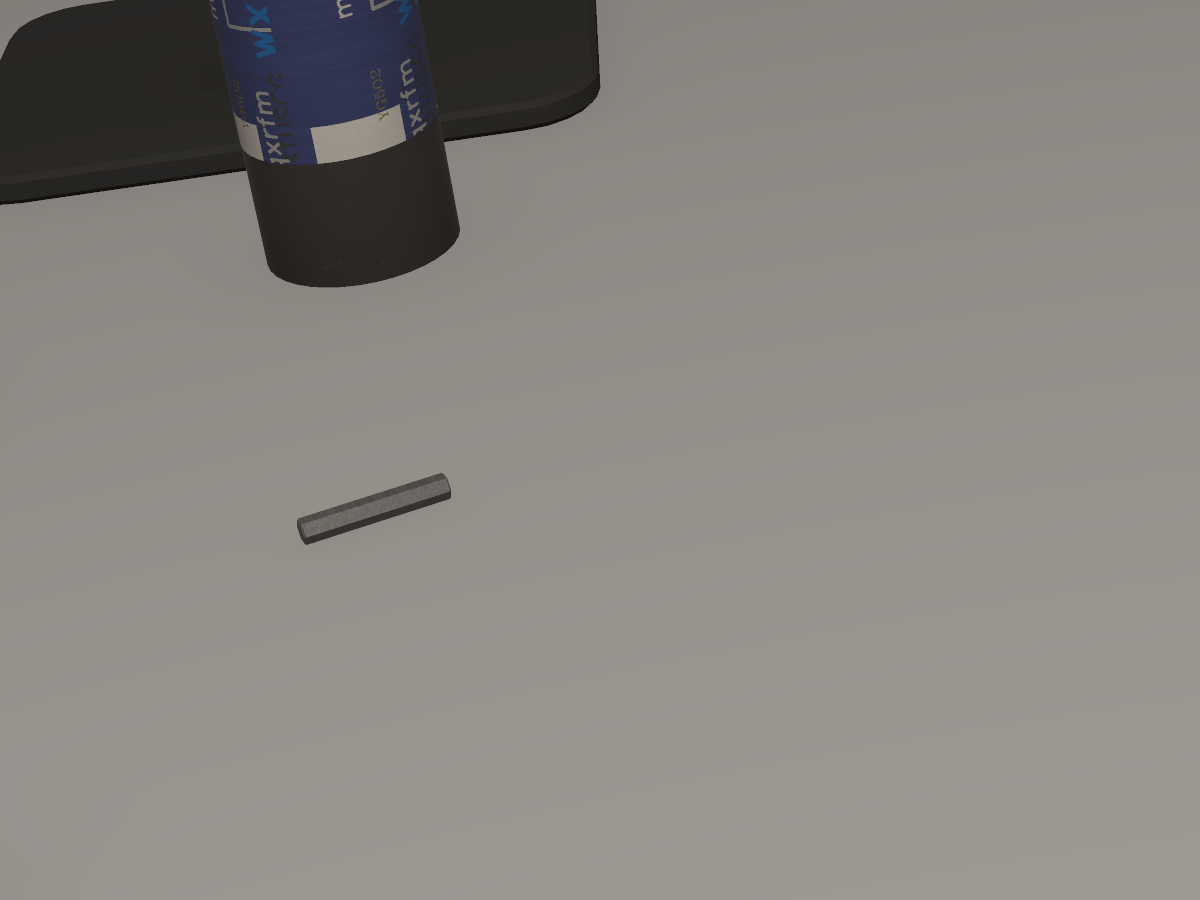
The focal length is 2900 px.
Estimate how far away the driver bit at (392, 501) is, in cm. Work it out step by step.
Real span ≈ 4.0 cm
Endpoints: (299, 532), (448, 484)
Span in the image = √((448 − 299)² + (532 − 484)²) = 157 px
Distance = focal length × real span ÷ span in the image = 2900 × 4.0 ÷ 157 = 73.9 cm
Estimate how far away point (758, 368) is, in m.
0.778
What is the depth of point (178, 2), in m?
1.088
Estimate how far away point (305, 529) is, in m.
0.727
